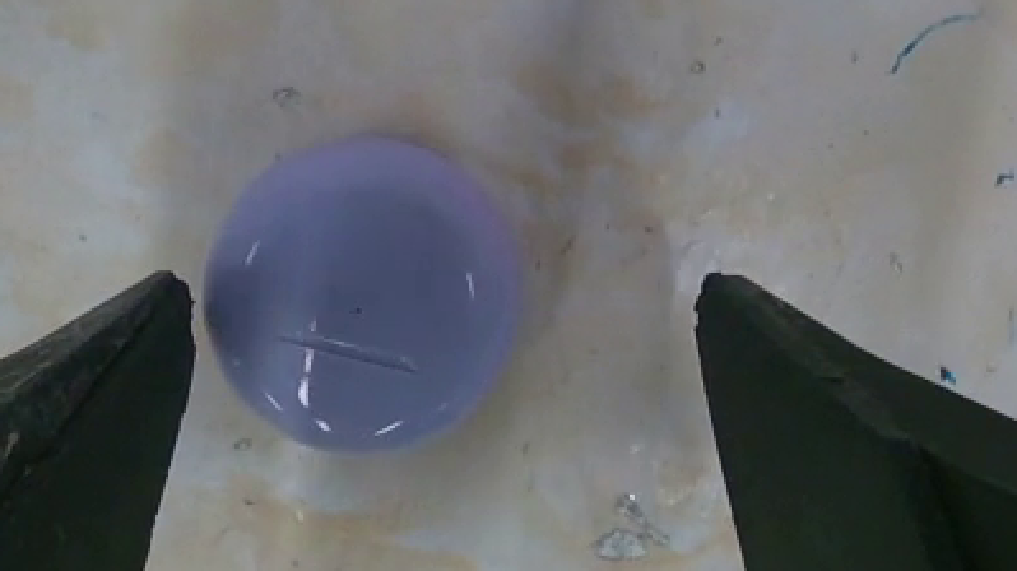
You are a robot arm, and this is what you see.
From the image, the width of the lavender case is estimated at 1.9 inches.
The lavender case is at a depth of 5.8 inches.
